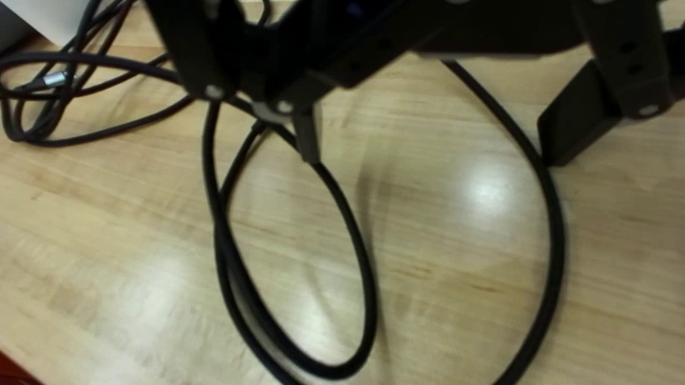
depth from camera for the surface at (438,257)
I'd say 157 mm.

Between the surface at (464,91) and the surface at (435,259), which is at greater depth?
That would be the surface at (464,91).

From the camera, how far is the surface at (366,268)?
It's about 158 mm away.

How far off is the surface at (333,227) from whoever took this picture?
About 176 mm.

